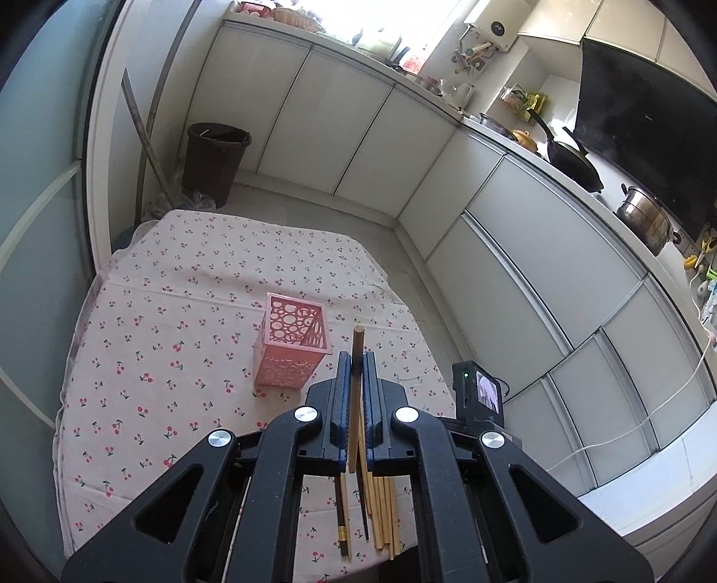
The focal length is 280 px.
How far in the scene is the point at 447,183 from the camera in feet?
3.92

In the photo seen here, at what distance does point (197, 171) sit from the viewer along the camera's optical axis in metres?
0.80

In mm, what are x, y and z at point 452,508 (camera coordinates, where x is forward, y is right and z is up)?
(43, 20, -46)

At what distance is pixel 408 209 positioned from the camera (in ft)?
4.73

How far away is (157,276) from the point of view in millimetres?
357

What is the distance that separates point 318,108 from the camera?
3.203 ft

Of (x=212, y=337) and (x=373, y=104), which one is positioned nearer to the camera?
(x=212, y=337)

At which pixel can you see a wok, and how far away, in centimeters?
(572, 159), 78.7 centimeters

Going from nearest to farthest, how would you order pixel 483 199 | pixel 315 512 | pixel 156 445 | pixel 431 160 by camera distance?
pixel 156 445, pixel 315 512, pixel 483 199, pixel 431 160

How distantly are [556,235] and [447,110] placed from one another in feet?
2.66

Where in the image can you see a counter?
[606, 215]

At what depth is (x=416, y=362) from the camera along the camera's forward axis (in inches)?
20.01

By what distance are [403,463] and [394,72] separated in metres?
1.31

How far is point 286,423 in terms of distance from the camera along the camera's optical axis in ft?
0.24

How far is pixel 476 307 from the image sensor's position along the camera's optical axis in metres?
0.98

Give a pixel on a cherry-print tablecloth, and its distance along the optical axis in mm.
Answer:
[179, 314], 340 mm

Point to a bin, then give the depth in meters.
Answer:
(215, 162), 0.795 meters

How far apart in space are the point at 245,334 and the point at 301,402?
0.13 metres

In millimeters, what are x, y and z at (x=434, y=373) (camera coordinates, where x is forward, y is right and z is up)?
(511, 149, -158)

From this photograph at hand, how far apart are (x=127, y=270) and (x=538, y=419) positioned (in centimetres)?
107.7

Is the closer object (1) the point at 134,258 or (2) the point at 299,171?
(1) the point at 134,258
